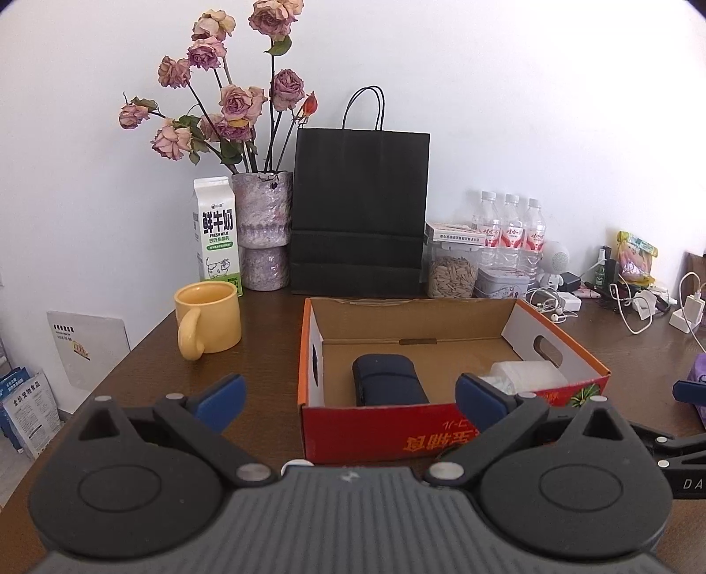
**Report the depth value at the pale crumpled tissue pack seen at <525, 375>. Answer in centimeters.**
32.4 centimeters

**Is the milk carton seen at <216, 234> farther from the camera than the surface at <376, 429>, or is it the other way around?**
The milk carton seen at <216, 234>

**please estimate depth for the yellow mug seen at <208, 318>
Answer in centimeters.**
40.5 centimeters

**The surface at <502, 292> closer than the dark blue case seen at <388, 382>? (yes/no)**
No

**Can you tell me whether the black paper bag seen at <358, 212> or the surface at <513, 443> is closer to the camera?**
The surface at <513, 443>

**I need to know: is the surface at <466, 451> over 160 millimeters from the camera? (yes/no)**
No

